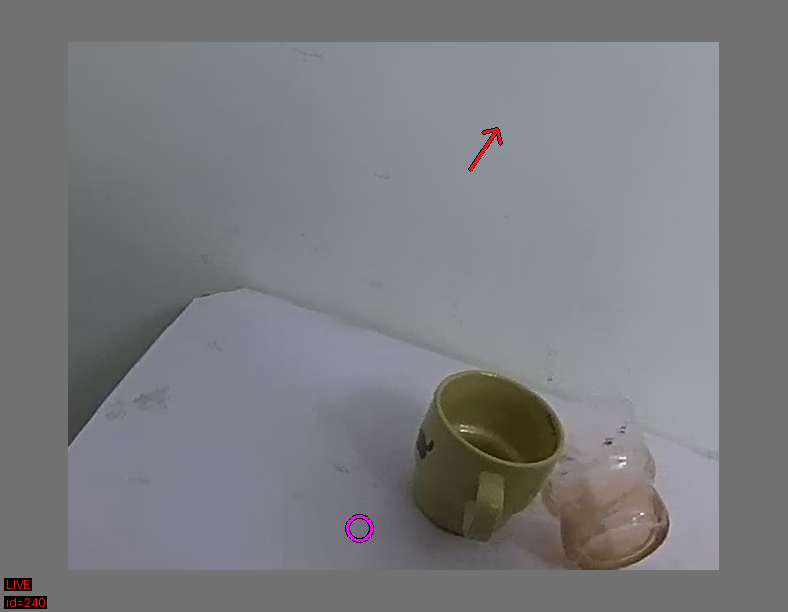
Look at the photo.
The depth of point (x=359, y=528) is 37.6 centimetres.
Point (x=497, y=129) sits 45.0 centimetres from the camera.
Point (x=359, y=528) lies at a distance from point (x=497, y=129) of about 26.7 centimetres.
